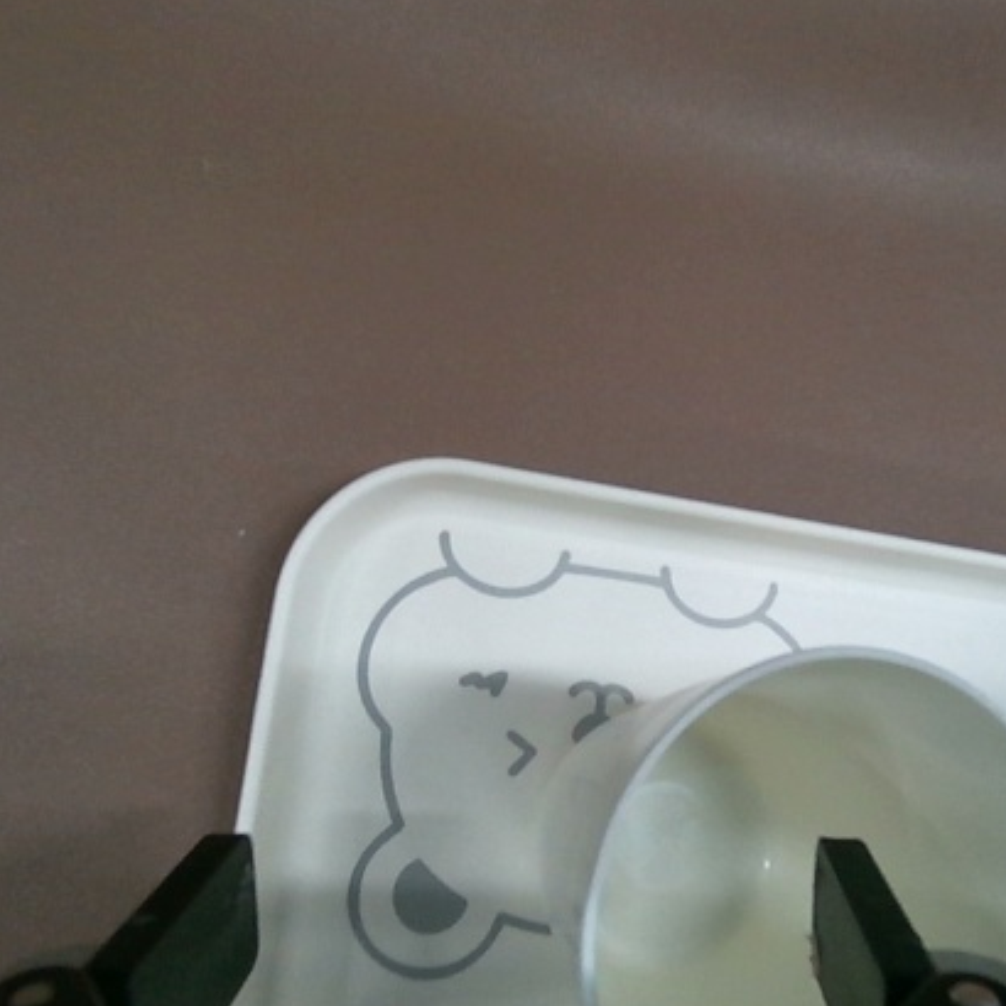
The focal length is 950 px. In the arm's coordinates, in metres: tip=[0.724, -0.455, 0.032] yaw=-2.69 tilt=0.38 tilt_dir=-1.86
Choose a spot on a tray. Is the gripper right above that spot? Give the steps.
Tray: pixel (474, 612)
Spot straight below the gripper: (502, 862)
Gap right in the image ≈ -0.006 m
Gap up in the image ≈ 0.052 m
Image right, in the arm's axes = (cos(yaw), sin(yaw)) = (cos(-2.69), sin(-2.69)) = (-0.900, -0.436)
Image up, in the arm's axes = (-sin(yaw), cos(yaw)) = (0.436, -0.900)
Move = gap right · image right + gap up · image up = -0.006 · (-0.900, -0.436) + 0.052 · (0.436, -0.900) = (0.028, -0.044) m
Goal = tip + move = (0.724, -0.455) + (0.028, -0.044) = (0.752, -0.499) m
Distance to move = √(0.028² + (-0.044)²) = 0.052 m
Lined up (within 0.02 m)? 0.052 ≥ 0.02, so no
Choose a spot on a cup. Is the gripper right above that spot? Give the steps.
Cup: pixel (693, 813)
Spot straight below the gripper: (502, 862)
Gap right in the image ≈ 0.042 m
Gap up in the image ≈ 0.009 m
Image right, in the arm's axes = (cos(yaw), sin(yaw)) = (cos(-2.69), sin(-2.69)) = (-0.900, -0.436)
Image up, in the arm's axes = (-sin(yaw), cos(yaw)) = (0.436, -0.900)
Move = gap right · image right + gap up · image up = 0.042 · (-0.900, -0.436) + 0.009 · (0.436, -0.900) = (-0.034, -0.026) m
Goal = tip + move = (0.724, -0.455) + (-0.034, -0.026) = (0.690, -0.481) m
Distance to move = √((-0.034)² + (-0.026)²) = 0.043 m
Lined up (within 0.02 m)? 0.043 ≥ 0.02, so no
